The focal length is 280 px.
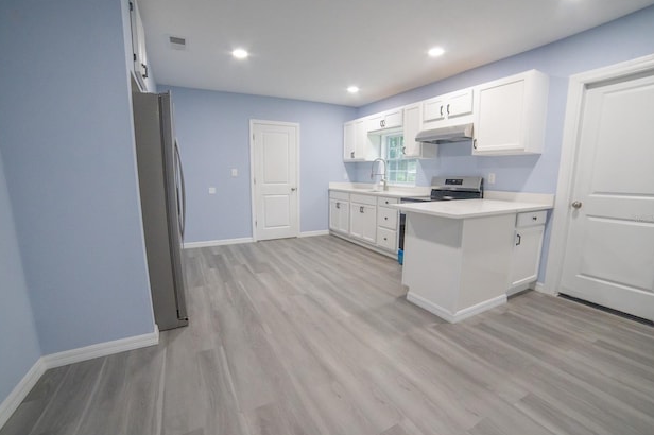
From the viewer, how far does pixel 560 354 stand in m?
1.86

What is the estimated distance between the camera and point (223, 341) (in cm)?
203

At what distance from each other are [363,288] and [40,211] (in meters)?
2.54

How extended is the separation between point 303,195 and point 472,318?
358cm

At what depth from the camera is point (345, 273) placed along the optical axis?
338 cm

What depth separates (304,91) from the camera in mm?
4453

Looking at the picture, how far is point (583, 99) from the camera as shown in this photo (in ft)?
8.20

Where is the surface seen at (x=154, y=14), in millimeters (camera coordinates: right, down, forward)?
(-1403, -1653, 2295)

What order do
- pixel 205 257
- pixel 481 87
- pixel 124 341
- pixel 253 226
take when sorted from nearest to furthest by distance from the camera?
pixel 124 341 < pixel 481 87 < pixel 205 257 < pixel 253 226

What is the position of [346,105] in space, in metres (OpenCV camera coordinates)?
(0.38, -2.15, 5.40)

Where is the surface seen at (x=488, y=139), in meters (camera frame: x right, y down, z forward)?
(1.71, -0.82, 2.94)

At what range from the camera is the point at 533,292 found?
2854 mm

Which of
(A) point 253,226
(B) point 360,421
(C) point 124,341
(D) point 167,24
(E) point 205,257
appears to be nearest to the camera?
(B) point 360,421

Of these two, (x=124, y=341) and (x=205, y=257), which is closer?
(x=124, y=341)

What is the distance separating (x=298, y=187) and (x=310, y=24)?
117 inches

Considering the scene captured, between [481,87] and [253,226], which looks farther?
[253,226]

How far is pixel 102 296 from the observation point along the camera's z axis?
5.90ft

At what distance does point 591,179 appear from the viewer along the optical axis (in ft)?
8.21

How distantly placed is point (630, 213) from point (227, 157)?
189 inches

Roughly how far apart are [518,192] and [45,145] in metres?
3.88

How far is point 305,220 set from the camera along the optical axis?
17.4 ft

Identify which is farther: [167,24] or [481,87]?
[481,87]

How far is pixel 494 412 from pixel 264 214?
4177 mm
